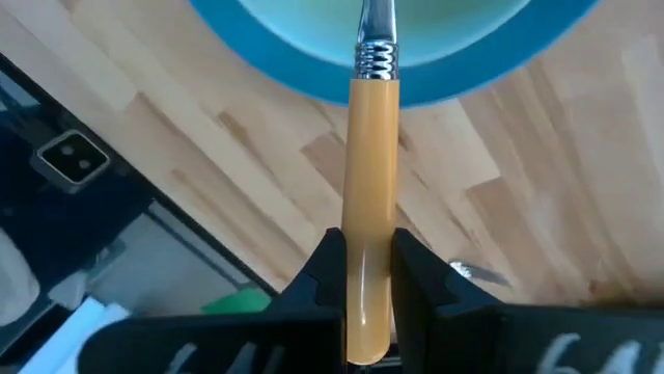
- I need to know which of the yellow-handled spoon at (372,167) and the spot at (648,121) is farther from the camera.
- The spot at (648,121)
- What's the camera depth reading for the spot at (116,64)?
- 11.0in
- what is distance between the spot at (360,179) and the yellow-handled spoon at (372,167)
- 0.2in
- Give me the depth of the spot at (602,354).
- 1.4in
